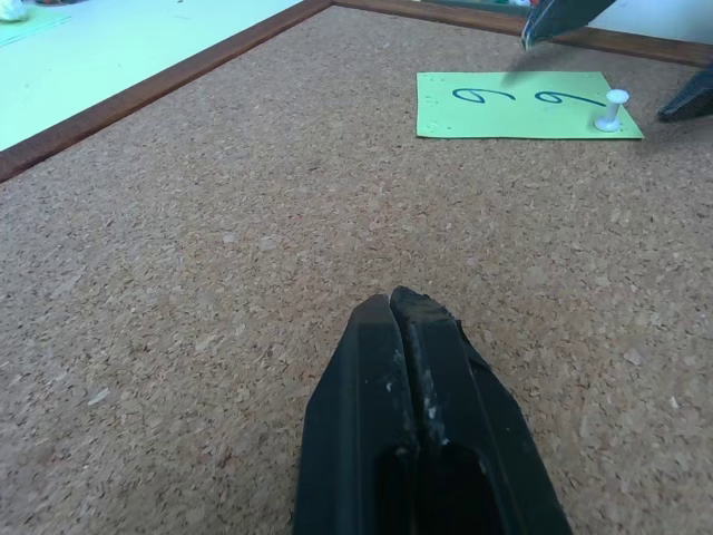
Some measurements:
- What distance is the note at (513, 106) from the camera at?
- Approx. 167 millimeters
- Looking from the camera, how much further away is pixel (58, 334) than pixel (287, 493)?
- Approx. 28 millimeters
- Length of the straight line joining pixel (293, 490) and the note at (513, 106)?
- Approx. 152 millimeters
